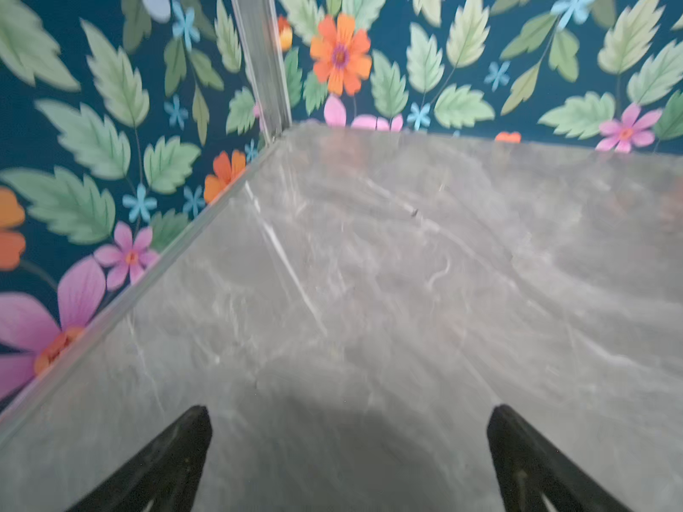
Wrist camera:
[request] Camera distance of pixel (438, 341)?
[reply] The depth is 0.188 meters.
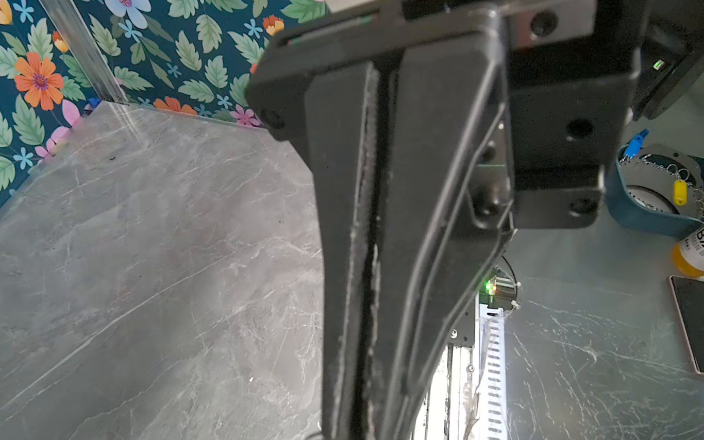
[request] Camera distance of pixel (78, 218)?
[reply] The depth is 0.623 meters.
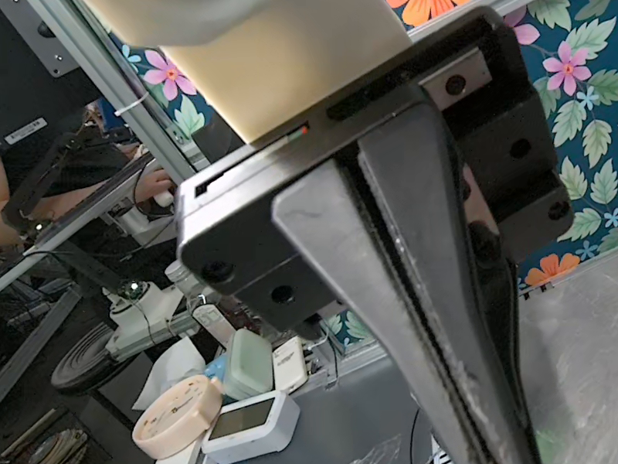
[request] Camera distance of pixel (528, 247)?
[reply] The depth is 0.155 meters.
